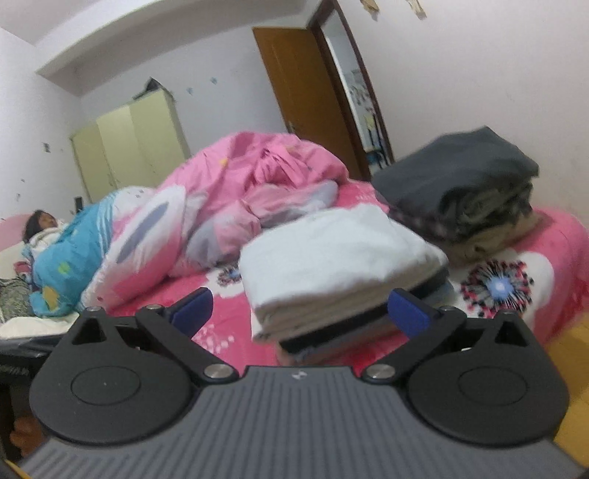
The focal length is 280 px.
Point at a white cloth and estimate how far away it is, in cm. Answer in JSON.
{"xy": [313, 272], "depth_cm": 29.1}
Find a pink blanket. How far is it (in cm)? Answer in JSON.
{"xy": [246, 183], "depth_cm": 107.9}
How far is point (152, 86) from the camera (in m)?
2.18
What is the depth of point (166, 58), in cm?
241.7
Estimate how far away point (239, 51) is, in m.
2.60
